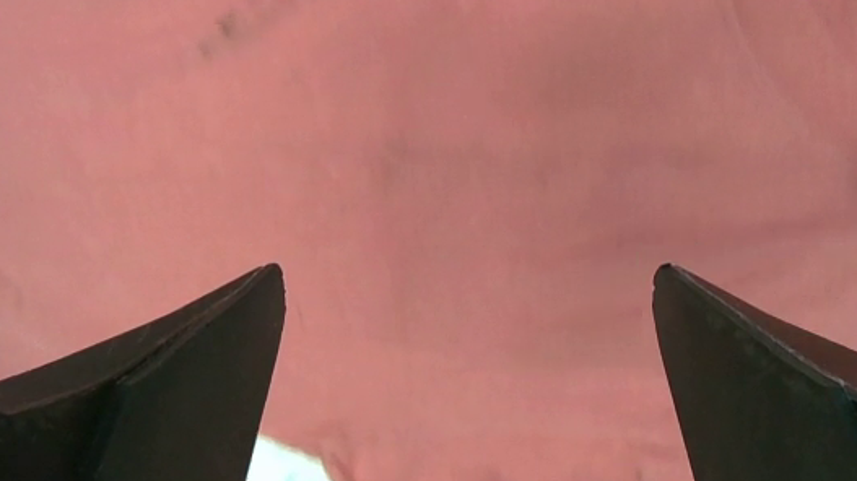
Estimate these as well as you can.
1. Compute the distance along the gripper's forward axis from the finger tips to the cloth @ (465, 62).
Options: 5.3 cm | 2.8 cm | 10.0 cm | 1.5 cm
10.0 cm
